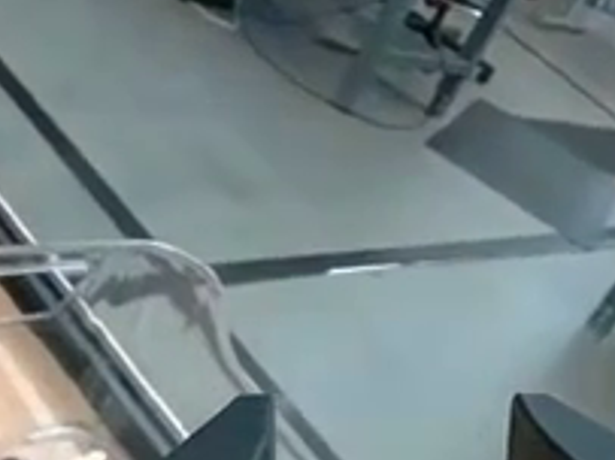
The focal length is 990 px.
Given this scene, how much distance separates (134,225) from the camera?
88.10 inches

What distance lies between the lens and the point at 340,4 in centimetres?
386.1

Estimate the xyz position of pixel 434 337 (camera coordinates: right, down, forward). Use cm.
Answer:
(31.9, 27.1, 246.0)

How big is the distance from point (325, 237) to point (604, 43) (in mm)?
3763

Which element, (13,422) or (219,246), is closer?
(13,422)

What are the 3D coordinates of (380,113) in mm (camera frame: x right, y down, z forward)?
(258, -409, 3502)

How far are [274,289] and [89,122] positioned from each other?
0.662 m

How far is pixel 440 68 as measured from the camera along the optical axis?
3.635 m

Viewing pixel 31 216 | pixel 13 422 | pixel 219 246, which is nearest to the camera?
pixel 13 422

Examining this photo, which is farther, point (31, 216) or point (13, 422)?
point (31, 216)

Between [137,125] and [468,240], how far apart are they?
105.1 centimetres

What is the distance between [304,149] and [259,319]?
93.2cm

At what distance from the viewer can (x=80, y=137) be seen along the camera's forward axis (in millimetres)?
2447

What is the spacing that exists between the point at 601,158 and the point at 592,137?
0.225m

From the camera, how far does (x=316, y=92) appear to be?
3390mm

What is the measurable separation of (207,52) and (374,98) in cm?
67.6

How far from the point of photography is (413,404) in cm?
218.8

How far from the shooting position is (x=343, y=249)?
2.597 meters

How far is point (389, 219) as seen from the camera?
9.424ft

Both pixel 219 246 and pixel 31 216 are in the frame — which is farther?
pixel 219 246

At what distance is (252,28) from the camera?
141.64 inches

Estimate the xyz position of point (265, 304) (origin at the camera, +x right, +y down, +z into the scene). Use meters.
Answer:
(-0.095, 0.170, 2.237)

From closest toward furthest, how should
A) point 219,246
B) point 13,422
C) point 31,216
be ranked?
point 13,422 < point 31,216 < point 219,246
